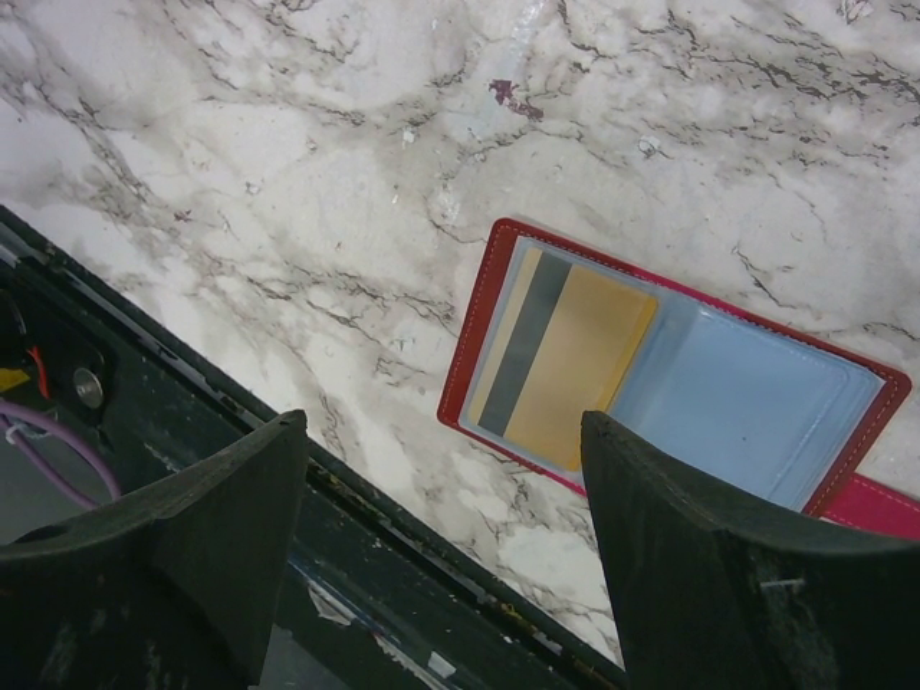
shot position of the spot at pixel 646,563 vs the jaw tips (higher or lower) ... lower
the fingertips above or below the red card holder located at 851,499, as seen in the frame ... above
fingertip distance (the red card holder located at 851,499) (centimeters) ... 16.3
